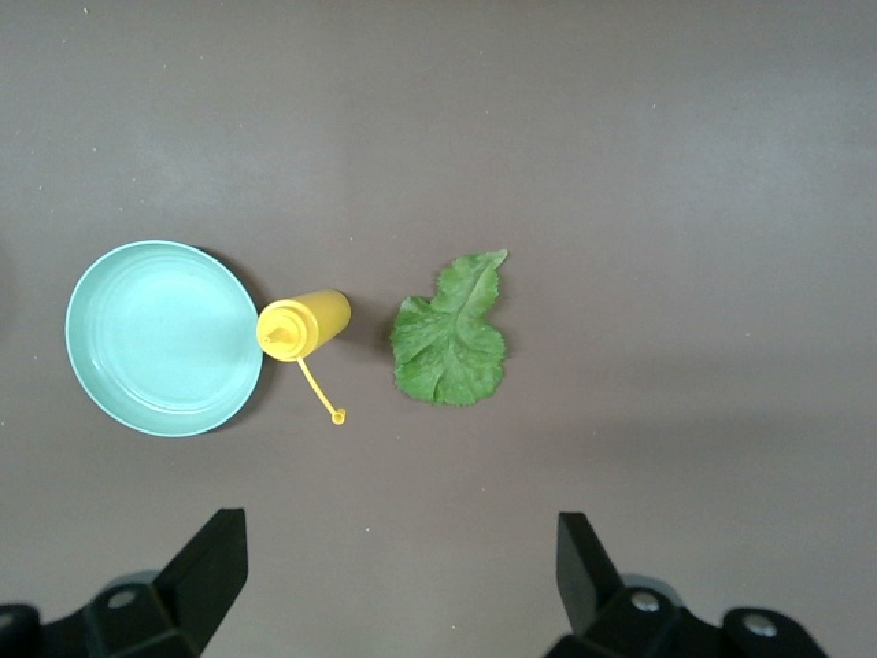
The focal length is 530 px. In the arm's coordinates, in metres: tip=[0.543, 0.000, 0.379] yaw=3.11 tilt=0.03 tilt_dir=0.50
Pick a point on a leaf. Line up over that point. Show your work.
Leaf: pixel (448, 352)
Spot straight below the gripper: (438, 341)
Offset right in the image ≈ 0.009 m
Offset up in the image ≈ -0.013 m
Image right, in the arm's axes = (cos(yaw), sin(yaw)) = (cos(3.11), sin(3.11)) = (-1.000, 0.032)
Image up, in the arm's axes = (-sin(yaw), cos(yaw)) = (-0.032, -1.000)
Move = offset right · image right + offset up · image up = 0.009 · (-1.000, 0.032) + (-0.013) · (-0.032, -1.000) = (-0.009, 0.013) m
Target = tip + move = (0.543, 0.000) + (-0.009, 0.013) = (0.534, 0.013) m
Length of the move = √((-0.009)² + 0.013²) = 0.016 m
Already lined up (within 0.02 m)? 0.016 < 0.02, so yes
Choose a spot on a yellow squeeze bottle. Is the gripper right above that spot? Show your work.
Yellow squeeze bottle: pixel (296, 325)
Spot straight below the gripper: (438, 341)
Offset right in the image ≈ -0.100 m
Offset up in the image ≈ 0.035 m
Image right, in the arm's axes = (cos(yaw), sin(yaw)) = (cos(3.11), sin(3.11)) = (-1.000, 0.032)
Image up, in the arm's axes = (-sin(yaw), cos(yaw)) = (-0.032, -1.000)
Move = offset right · image right + offset up · image up = -0.100 · (-1.000, 0.032) + 0.035 · (-0.032, -1.000) = (0.099, -0.038) m
Target = tip + move = (0.543, 0.000) + (0.099, -0.038) = (0.642, -0.038) m
Length of the move = √(0.099² + (-0.038)²) = 0.106 m
Lined up (within 0.02 m)? 0.106 ≥ 0.02, so no
